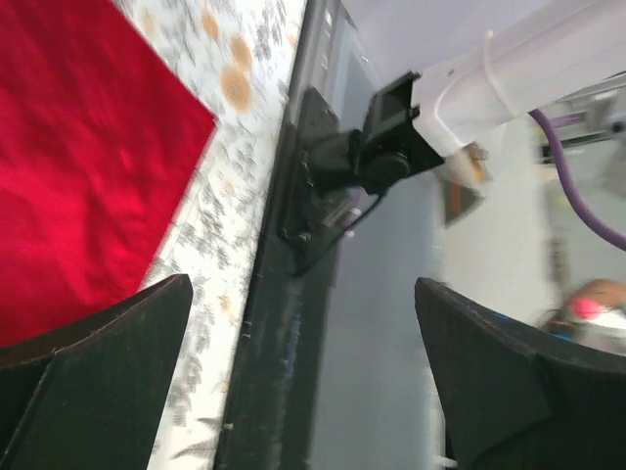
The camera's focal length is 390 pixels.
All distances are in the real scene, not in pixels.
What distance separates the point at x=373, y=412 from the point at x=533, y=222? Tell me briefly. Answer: About 2147mm, straight-line.
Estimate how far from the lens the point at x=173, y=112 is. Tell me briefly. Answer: About 285mm from the camera.
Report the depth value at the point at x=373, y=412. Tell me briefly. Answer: 501mm from the camera.
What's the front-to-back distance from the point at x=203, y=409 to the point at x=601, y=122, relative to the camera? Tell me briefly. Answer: About 2185mm.
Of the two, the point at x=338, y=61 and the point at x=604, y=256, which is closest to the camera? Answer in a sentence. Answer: The point at x=338, y=61 is closer to the camera.
